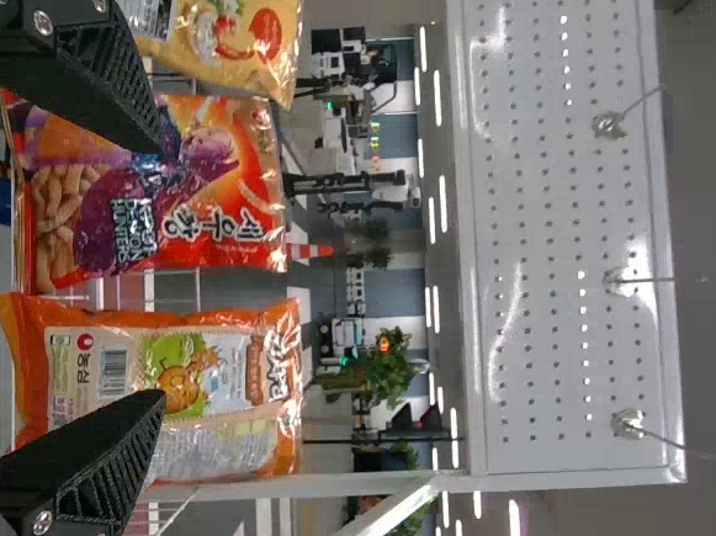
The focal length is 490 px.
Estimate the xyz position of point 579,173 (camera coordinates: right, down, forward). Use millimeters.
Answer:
(202, -87, 442)

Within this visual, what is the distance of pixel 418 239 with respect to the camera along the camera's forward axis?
711.6 centimetres

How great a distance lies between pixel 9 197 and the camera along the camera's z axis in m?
0.412

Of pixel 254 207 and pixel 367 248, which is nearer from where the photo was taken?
pixel 254 207

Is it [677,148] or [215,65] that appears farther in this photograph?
[677,148]

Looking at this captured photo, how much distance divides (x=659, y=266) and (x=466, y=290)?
0.580 ft

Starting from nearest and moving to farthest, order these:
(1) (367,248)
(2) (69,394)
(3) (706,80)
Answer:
(2) (69,394) < (3) (706,80) < (1) (367,248)

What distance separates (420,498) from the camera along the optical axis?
1.298ft

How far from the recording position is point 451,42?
449 millimetres

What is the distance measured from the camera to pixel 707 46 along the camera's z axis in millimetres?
2169

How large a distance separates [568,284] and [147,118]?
1.296ft

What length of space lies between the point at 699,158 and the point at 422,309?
15.983ft

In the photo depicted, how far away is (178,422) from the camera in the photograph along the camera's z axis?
37.5 cm

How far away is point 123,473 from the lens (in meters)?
0.124

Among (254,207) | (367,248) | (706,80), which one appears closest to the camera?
(254,207)

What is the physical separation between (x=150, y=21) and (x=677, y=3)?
2772 mm

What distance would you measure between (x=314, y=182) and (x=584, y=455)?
403.7cm

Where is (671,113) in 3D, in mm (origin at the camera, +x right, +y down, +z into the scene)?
(1557, -769, 2400)

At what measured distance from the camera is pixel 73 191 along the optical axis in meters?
0.364

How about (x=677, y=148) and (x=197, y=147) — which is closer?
(x=197, y=147)

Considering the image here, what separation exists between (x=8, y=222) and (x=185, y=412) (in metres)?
0.230

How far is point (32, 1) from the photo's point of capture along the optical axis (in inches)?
3.55

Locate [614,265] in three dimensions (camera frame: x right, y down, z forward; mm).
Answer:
(230, -2, 435)
